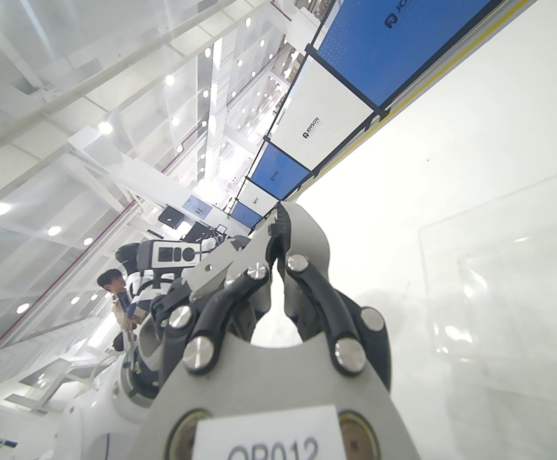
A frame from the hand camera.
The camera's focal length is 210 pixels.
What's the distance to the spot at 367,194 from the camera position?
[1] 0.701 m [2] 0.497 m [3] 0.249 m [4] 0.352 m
4

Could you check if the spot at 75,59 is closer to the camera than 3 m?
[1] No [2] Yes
1

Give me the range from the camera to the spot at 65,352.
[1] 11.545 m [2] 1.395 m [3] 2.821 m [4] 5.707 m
4

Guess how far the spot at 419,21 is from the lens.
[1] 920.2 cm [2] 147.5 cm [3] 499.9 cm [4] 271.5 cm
2

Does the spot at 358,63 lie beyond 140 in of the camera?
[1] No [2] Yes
1

